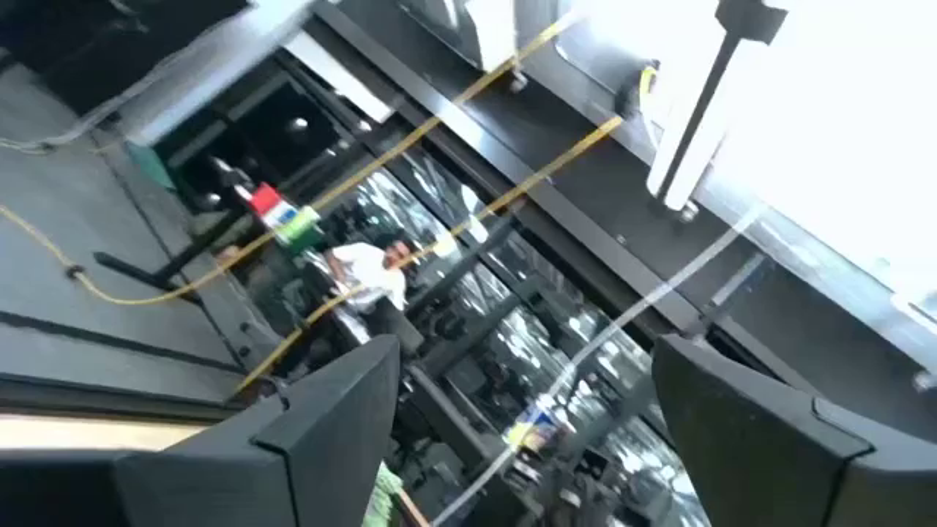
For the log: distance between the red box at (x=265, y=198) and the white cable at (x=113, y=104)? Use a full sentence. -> The white cable at (x=113, y=104) lies at a distance from the red box at (x=265, y=198) of about 234 centimetres.
